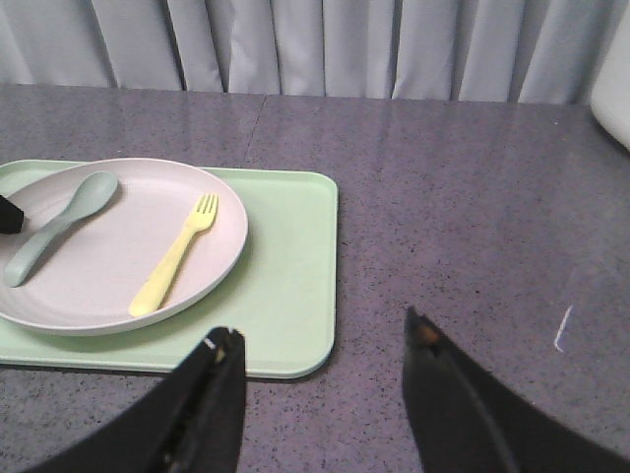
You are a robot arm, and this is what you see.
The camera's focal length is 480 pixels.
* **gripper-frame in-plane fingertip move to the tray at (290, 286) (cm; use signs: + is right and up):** [-2.3, -12.0]
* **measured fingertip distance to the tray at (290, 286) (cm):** 29.2
